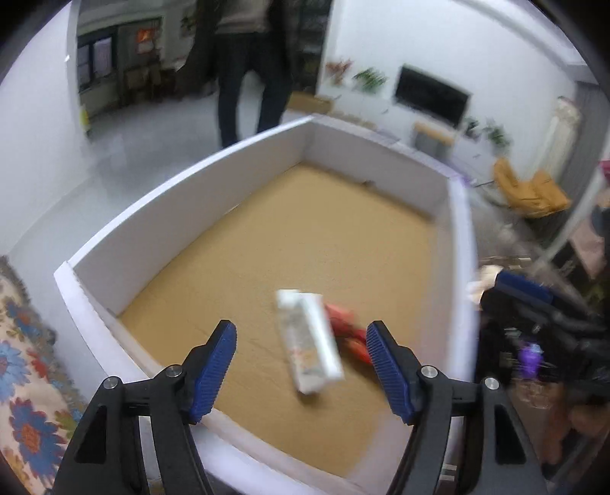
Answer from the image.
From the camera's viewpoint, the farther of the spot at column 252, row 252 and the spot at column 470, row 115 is the spot at column 470, row 115.
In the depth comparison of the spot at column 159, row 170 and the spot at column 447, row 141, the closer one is the spot at column 159, row 170.
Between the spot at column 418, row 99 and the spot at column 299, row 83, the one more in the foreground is the spot at column 418, row 99.
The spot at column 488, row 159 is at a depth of 179 cm.
